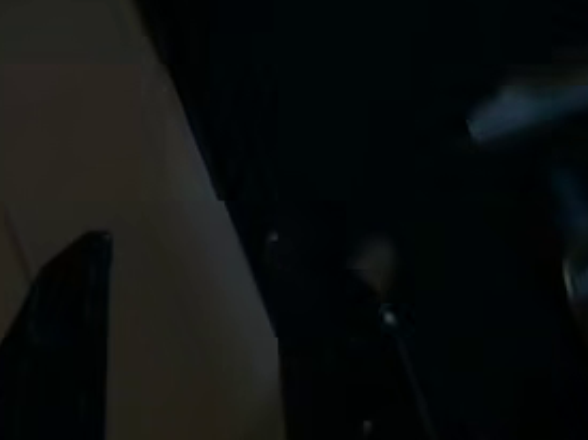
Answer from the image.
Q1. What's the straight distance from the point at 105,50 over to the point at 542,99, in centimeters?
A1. ~30.2 cm

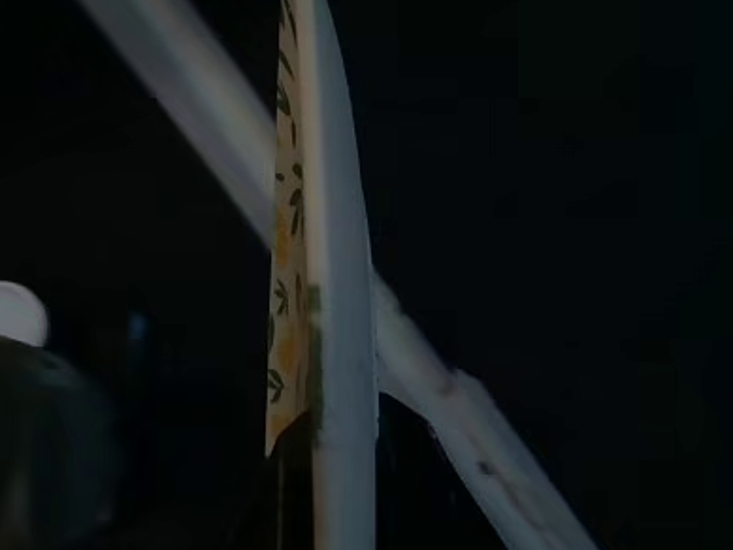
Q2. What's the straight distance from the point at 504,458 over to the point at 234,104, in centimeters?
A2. ~35.4 cm

